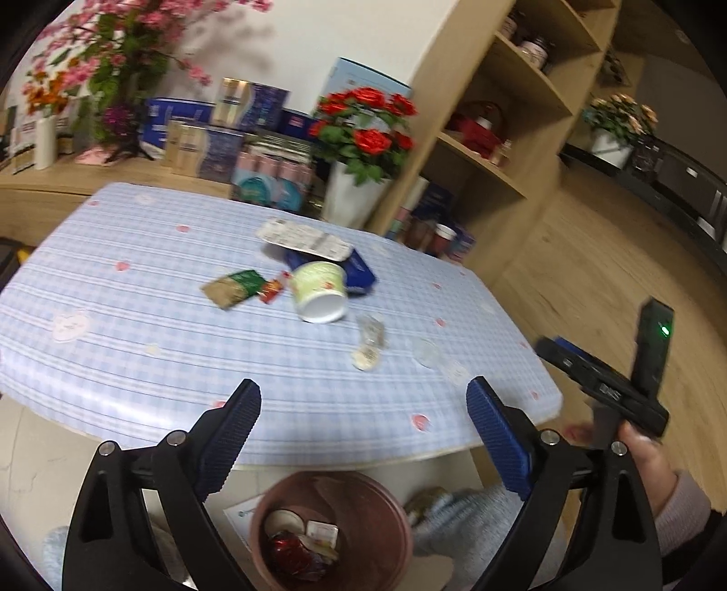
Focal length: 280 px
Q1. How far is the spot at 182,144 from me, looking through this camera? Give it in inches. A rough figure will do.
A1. 24 in.

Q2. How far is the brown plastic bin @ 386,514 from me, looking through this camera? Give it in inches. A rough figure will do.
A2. 15 in.

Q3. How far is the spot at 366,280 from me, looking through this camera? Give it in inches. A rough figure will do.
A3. 20 in.

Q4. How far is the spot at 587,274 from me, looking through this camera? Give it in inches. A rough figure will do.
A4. 26 in.

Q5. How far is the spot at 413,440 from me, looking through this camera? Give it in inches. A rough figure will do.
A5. 13 in.

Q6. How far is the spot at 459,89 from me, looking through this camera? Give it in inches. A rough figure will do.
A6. 21 in.

